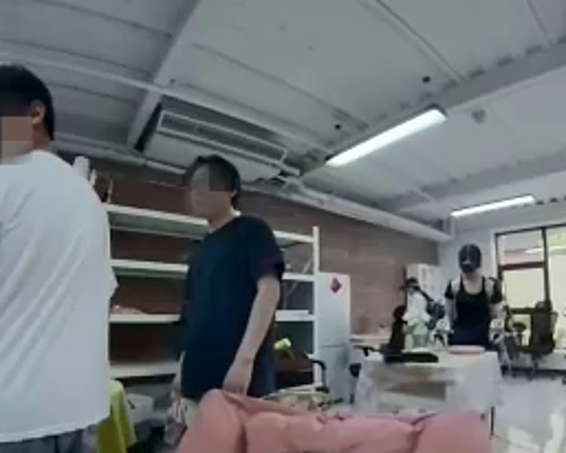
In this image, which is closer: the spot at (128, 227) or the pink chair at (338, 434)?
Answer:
The pink chair at (338, 434)
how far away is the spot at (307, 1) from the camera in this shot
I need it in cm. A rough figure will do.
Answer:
187 cm
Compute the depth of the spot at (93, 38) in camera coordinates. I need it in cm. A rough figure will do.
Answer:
201 cm
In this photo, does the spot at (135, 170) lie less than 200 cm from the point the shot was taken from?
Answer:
Nope
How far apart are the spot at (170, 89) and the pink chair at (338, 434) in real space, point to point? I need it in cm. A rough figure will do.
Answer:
252 cm
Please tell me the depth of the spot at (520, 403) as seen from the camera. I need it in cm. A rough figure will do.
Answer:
286 cm
